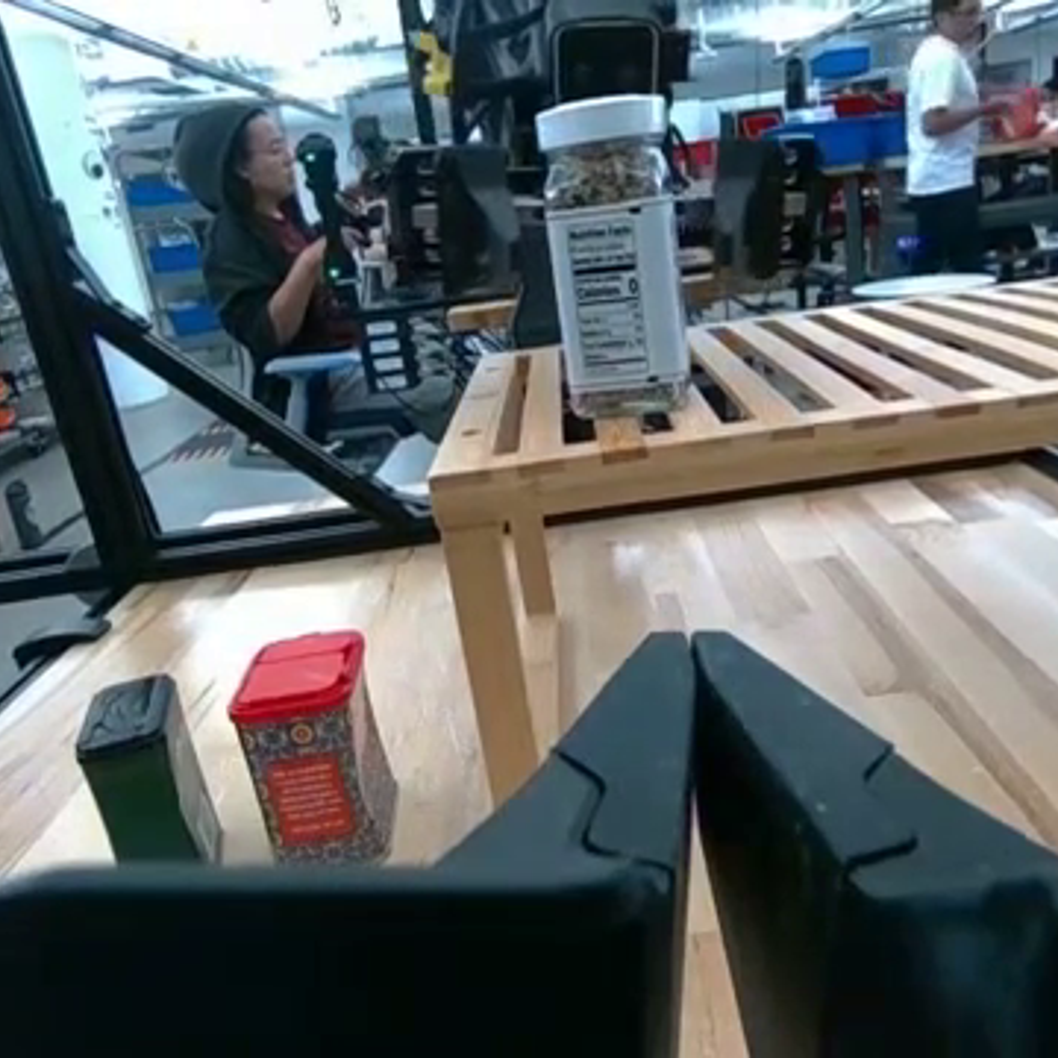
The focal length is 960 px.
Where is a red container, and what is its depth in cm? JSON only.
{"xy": [298, 706], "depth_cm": 36.5}
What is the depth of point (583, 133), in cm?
33.6
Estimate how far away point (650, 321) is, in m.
0.36
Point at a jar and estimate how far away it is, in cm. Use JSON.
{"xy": [598, 133], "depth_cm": 33.6}
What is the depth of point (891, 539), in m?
0.64
